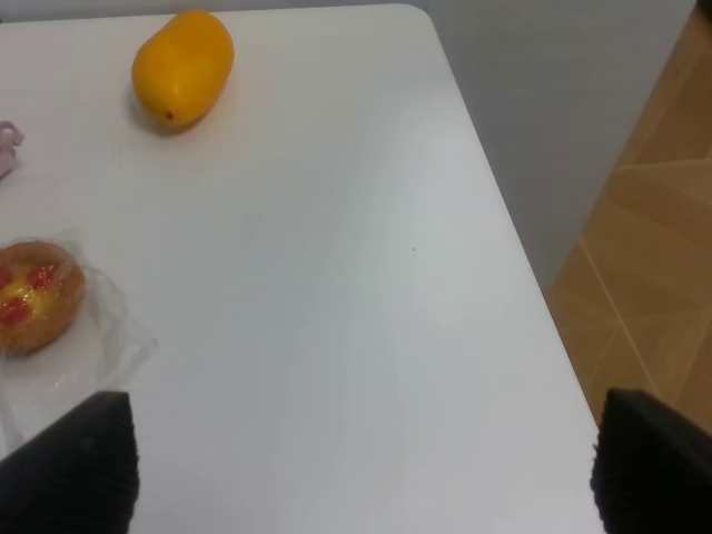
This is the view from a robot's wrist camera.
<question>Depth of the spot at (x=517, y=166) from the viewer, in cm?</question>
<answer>99.4 cm</answer>
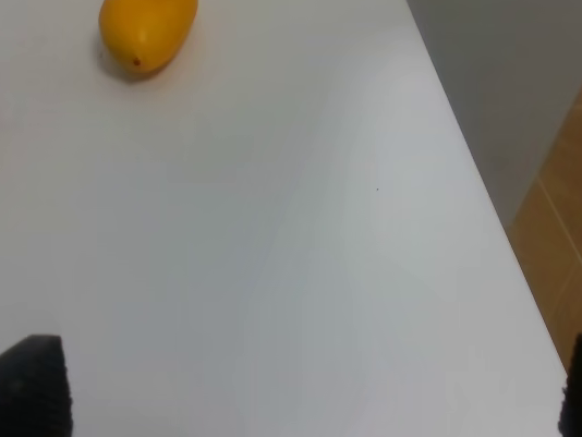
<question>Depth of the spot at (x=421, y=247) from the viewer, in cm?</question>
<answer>43.7 cm</answer>
